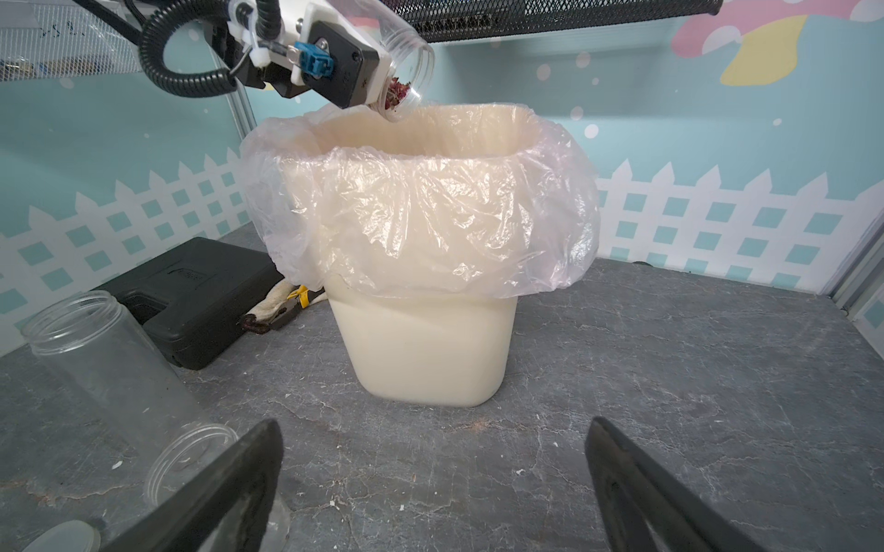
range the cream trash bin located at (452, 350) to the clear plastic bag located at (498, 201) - 152mm
